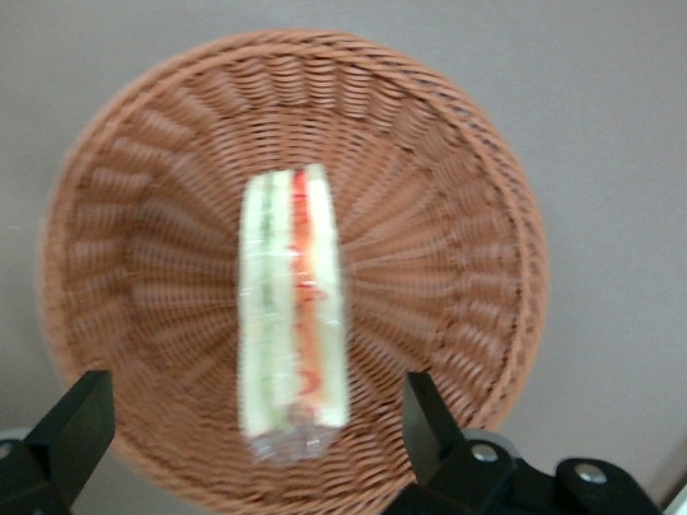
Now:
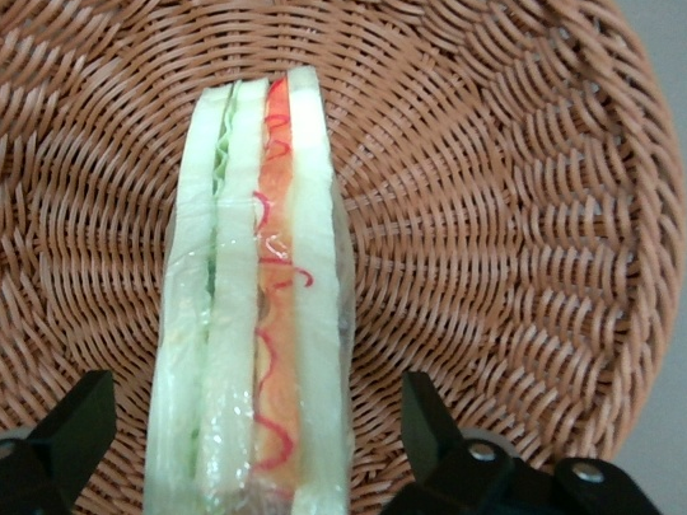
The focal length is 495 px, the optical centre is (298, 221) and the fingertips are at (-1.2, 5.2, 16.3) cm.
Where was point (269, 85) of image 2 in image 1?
[293, 176]
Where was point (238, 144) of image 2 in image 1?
[276, 215]
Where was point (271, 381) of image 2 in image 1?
[304, 350]
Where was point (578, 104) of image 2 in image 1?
[484, 187]
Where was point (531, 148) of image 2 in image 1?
[462, 209]
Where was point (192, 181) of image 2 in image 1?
[250, 238]
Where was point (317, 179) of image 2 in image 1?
[327, 238]
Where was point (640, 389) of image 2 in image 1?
[527, 360]
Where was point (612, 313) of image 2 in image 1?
[510, 315]
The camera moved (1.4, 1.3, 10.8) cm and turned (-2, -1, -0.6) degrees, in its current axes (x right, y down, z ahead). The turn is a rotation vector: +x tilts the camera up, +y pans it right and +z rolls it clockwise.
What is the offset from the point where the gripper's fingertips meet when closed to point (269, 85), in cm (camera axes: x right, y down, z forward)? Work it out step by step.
In image 1: (293, 176)
Lens distortion: small
Without the rotation = (293, 176) rotated by (2, 1, 0.6) degrees = (302, 159)
Disparity in y = 159 - 85 = 74 px
Pixels from centre = 159 - 221 = -62 px
Depth = (focal length * move down - pixels from centre * move ahead) / disparity = (495 * 1.3 - (-62) * 10.8) / 74 = (643.5 - (-669.6)) / 74 = 1313.1 / 74 = 17.7 cm
Right of the camera = (x - centre x) * depth / focal length = (269 - 298) * 17.7 / 495 = -1.0 cm
Down from the camera = (y - centre y) * depth / focal length = (85 - 221) * 17.7 / 495 = -4.9 cm
From the fingertips = (right, down, depth) - fingertips = (-1.0, -4.9, 17.7) - (-1.2, 5.2, 16.3) = (0.2, -10.1, 1.4) cm
If I closed now, would that point be between the fingertips? no
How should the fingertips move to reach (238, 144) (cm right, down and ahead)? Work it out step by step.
In image 1: (276, 215)
Lens distortion: small
Without the rotation = (276, 215) rotated by (2, 1, 0.6) degrees = (285, 198)
Disparity in y = 198 - 144 = 54 px
Pixels from centre = 198 - 221 = -23 px
Depth = (focal length * move down - pixels from centre * move ahead) / disparity = (495 * 1.3 - (-23) * 10.8) / 54 = (643.5 - (-248.4)) / 54 = 891.9 / 54 = 16.5 cm
Right of the camera = (x - centre x) * depth / focal length = (238 - 298) * 16.5 / 495 = -2.0 cm
Down from the camera = (y - centre y) * depth / focal length = (144 - 221) * 16.5 / 495 = -2.6 cm
From the fingertips = (right, down, depth) - fingertips = (-2.0, -2.6, 16.5) - (-1.2, 5.2, 16.3) = (-0.8, -7.8, 0.2) cm
If I closed now, would that point be between the fingertips? no
